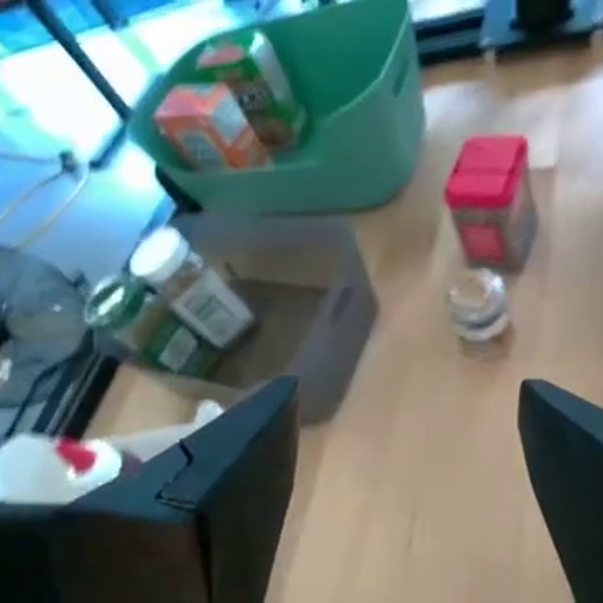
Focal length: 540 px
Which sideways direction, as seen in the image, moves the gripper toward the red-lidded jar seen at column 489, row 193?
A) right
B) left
A) right
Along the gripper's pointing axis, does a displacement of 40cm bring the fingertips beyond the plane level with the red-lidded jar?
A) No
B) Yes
B) Yes
